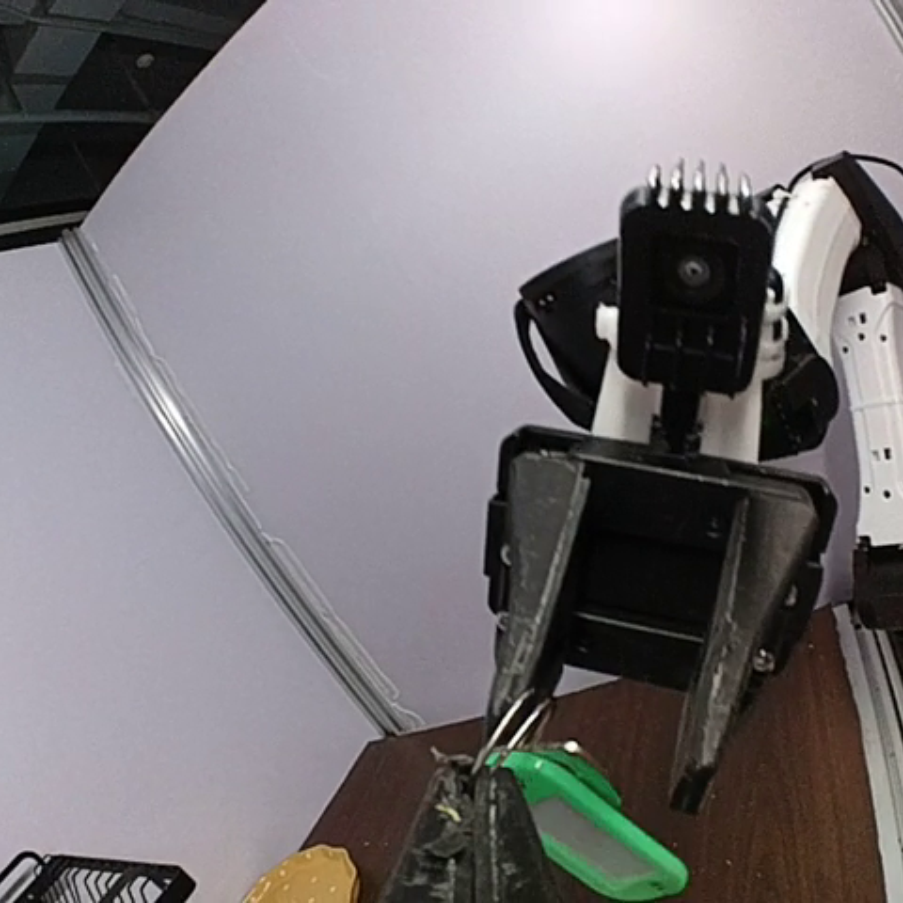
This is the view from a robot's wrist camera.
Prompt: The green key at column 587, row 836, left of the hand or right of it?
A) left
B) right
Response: B)

